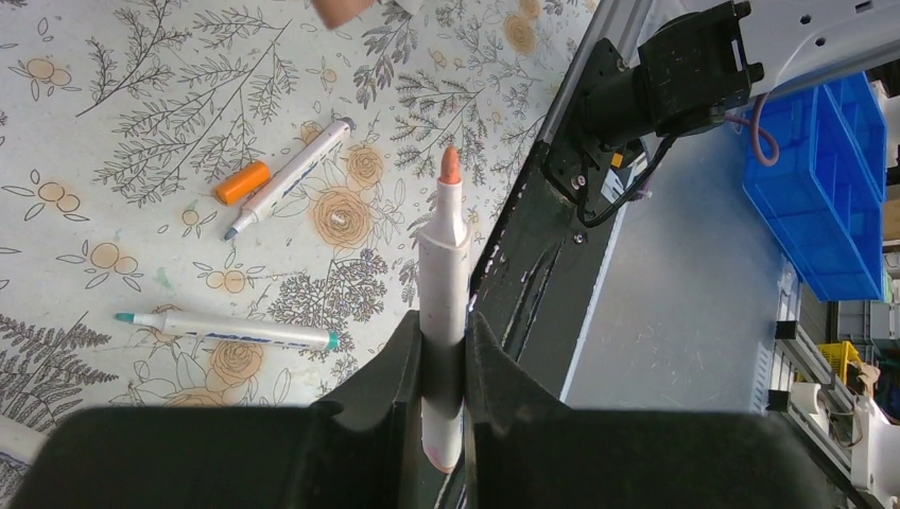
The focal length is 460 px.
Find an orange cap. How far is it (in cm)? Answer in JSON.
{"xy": [252, 177], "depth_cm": 26.1}
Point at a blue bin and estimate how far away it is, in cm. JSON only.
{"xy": [816, 195], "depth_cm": 60.9}
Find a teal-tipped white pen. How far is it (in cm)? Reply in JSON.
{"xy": [173, 322], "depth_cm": 22.8}
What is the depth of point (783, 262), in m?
0.725
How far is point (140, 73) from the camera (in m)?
0.243
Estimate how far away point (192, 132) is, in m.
0.255
